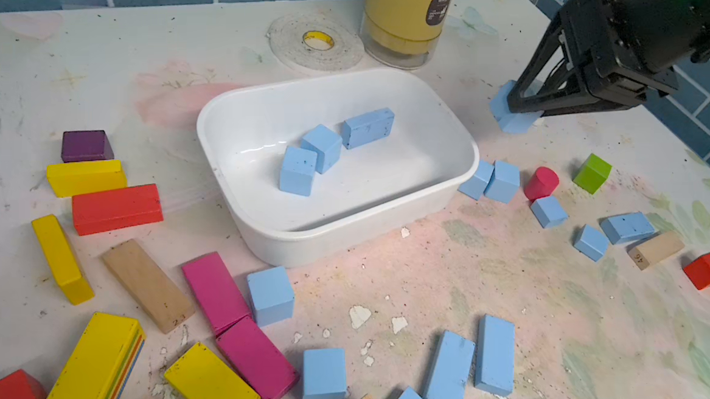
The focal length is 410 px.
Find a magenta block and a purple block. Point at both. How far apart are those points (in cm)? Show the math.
Magenta block: pixel (211, 283), depth: about 31.6 cm
Purple block: pixel (86, 144), depth: about 34.0 cm
Offset in the image plane: about 15.7 cm
Depth offset = 34.0 - 31.6 = 2.4 cm
Straight-line distance = sqrt(offset in the image plane^2 + depth offset^2) = sqrt(15.7^2 + 2.4^2) = 15.9 cm
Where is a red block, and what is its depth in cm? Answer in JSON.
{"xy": [20, 395], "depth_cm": 23.6}
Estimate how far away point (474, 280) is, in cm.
39.9
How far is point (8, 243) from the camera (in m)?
0.30
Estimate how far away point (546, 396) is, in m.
0.35
